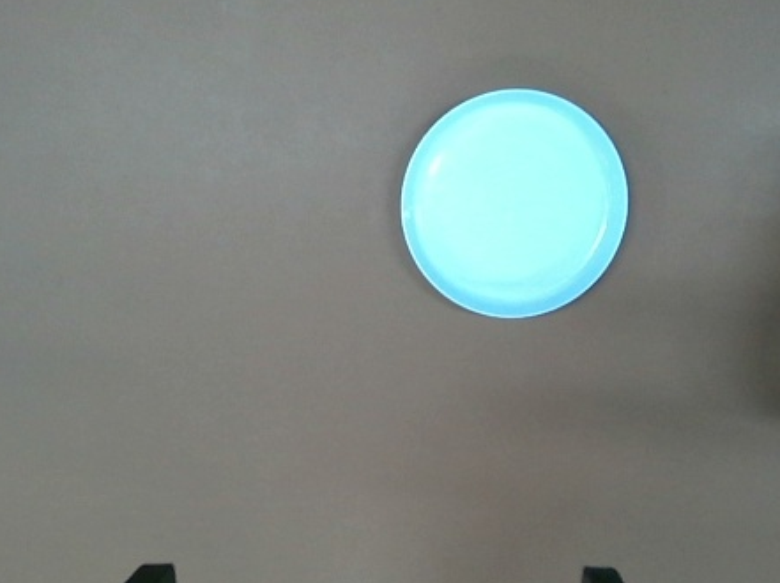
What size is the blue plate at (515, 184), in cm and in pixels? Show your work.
Physical span ≈ 18.5 cm
Edge pixels: (514, 90), (514, 317)
Span in the image = 317 − 90 = 227 px
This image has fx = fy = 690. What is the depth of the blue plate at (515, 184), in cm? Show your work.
Distance = focal length × physical span / span in the image = 690 × 18.5 / 227 = 56.2 cm
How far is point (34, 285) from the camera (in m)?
0.630
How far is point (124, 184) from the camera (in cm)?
60.4
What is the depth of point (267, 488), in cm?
65.6
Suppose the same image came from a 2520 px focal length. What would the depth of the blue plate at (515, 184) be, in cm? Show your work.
Distance = focal length × physical span / span in the image = 2520 × 18.5 / 227 = 205.4 cm
